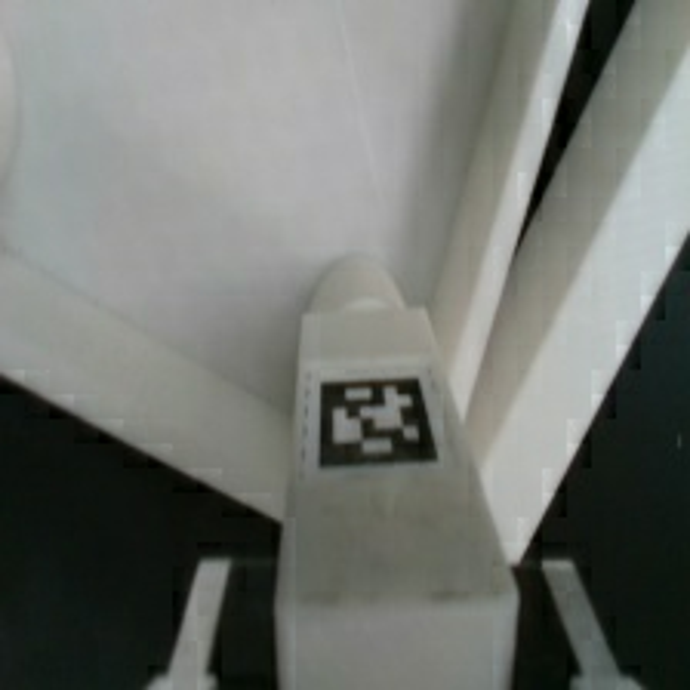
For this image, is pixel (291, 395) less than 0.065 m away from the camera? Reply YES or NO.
NO
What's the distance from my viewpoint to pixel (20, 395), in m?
0.148 m
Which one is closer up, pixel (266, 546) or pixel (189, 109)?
pixel (189, 109)
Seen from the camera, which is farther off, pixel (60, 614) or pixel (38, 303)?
pixel (60, 614)
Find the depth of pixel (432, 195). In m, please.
0.146 m
